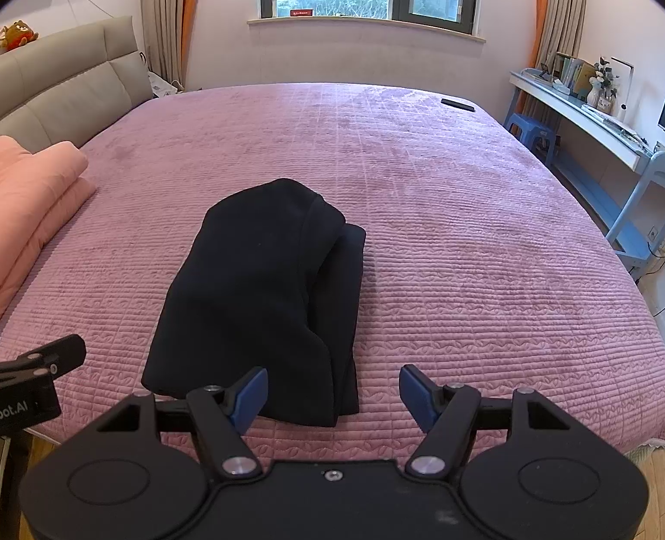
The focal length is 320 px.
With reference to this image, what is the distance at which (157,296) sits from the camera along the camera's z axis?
45.9cm

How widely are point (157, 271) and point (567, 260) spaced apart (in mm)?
800

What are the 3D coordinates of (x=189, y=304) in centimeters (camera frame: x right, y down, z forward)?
(-17.1, 3.9, 35.5)

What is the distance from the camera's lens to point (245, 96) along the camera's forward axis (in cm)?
133.3

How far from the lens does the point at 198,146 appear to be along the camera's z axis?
0.896m

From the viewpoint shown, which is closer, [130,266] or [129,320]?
[129,320]

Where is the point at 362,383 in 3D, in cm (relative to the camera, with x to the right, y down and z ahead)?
(3.6, 13.5, 36.8)

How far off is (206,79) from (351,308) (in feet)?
7.870

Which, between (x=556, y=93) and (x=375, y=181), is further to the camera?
(x=556, y=93)

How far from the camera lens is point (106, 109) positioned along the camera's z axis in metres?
1.143

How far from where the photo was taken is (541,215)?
661 millimetres

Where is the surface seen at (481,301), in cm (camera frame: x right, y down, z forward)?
(23.3, 4.7, 46.2)

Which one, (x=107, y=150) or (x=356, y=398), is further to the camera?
(x=107, y=150)

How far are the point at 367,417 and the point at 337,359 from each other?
7.6cm

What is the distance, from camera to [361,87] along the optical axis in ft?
4.677

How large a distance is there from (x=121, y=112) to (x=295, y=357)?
169.2 centimetres

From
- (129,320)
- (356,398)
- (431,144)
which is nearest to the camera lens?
(356,398)

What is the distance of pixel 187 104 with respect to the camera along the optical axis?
133.2 centimetres

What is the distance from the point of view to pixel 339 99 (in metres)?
1.245

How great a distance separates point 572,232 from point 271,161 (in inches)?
30.66

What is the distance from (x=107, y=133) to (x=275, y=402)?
1539 mm

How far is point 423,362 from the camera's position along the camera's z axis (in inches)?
15.39

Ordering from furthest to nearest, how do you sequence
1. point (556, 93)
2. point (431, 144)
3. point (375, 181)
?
point (556, 93), point (431, 144), point (375, 181)
